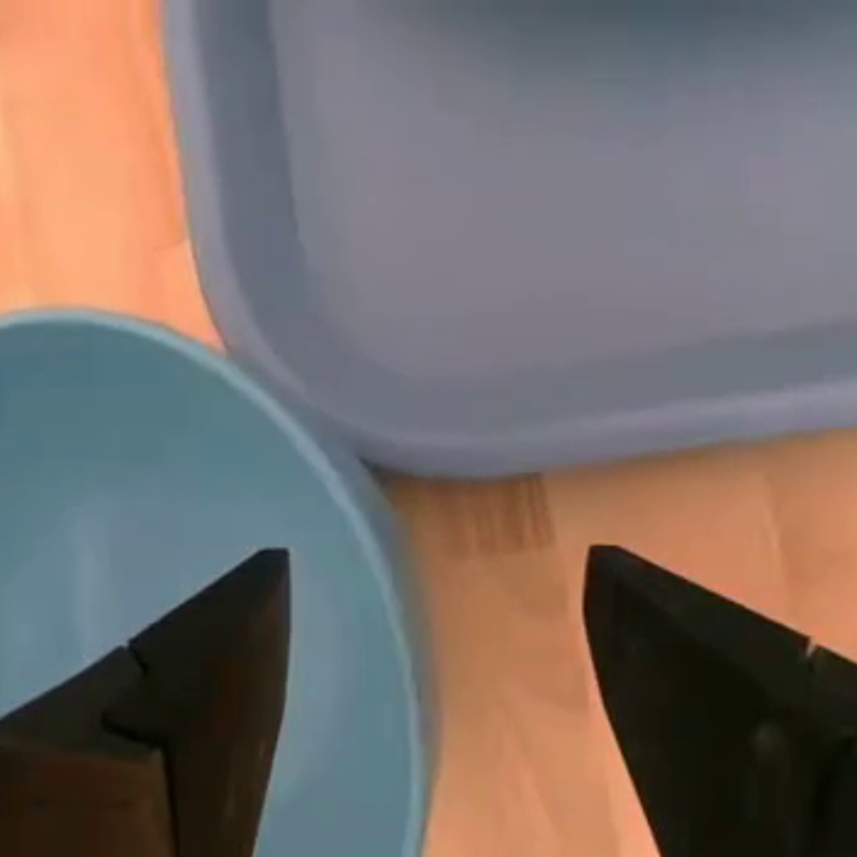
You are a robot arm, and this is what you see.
The side offset from the fingertips to the tray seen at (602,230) works out to 44 millimetres to the right.
The approach-axis offset between the TCP and the tray is 85 millimetres.
